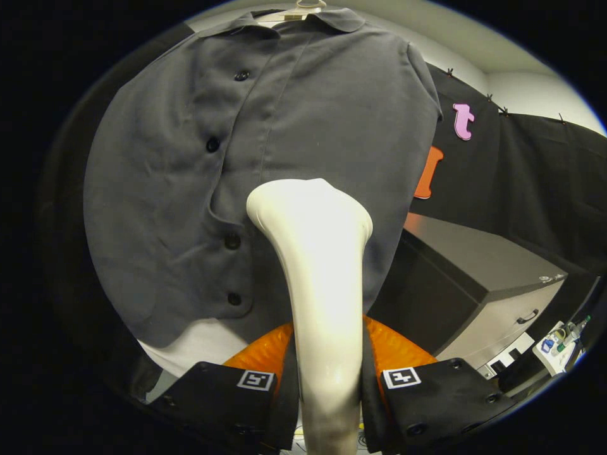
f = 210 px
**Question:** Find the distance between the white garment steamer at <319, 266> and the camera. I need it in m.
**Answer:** About 0.111 m.

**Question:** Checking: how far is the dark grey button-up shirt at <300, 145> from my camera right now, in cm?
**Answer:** About 18.9 cm.

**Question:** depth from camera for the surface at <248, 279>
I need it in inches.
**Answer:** About 8.0 in.

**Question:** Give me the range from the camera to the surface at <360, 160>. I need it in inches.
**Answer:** About 7.7 in.

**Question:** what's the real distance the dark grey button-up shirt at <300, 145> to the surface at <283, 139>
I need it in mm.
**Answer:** About 18 mm.

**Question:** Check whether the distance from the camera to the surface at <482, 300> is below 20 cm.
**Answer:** Yes.

